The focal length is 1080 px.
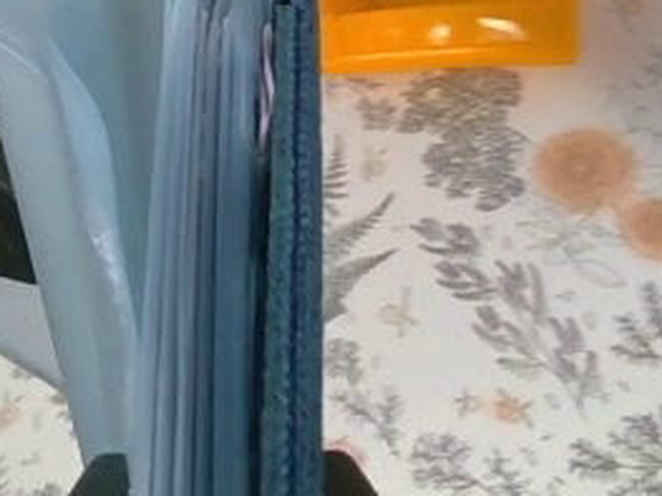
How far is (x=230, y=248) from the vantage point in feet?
0.249

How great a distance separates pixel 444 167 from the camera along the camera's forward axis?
500 millimetres

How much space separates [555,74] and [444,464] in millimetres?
186

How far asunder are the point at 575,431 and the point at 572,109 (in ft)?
0.477

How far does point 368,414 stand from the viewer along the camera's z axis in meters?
0.460

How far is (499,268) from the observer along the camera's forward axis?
1.552 feet

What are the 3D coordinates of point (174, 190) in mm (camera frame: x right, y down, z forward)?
(-11, -4, 77)

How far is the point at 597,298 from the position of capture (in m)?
0.458

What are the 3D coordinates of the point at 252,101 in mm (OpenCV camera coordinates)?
(-6, -11, 80)

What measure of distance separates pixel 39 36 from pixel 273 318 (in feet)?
0.119

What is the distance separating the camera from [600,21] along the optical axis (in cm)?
51.3

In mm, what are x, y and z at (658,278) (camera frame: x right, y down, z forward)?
(130, 11, 455)

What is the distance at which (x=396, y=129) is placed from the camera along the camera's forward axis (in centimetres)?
51.5

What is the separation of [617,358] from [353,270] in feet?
0.379

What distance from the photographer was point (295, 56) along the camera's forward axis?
8.3 centimetres

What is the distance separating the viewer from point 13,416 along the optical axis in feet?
1.633
